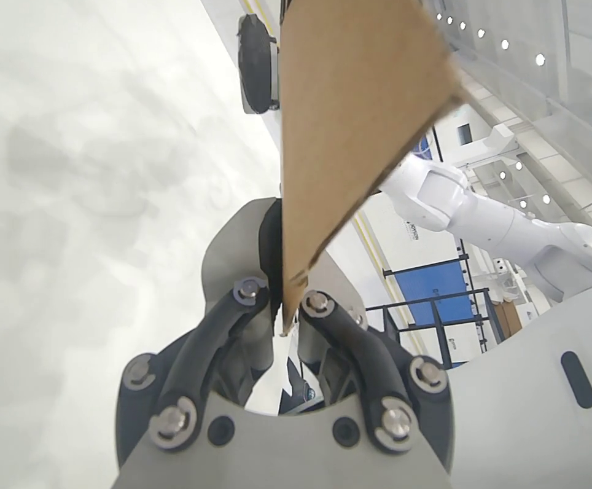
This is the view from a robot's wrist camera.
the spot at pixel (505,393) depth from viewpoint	41.7 centimetres
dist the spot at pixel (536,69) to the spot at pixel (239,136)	606.0 centimetres
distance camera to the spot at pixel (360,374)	7.2 centimetres
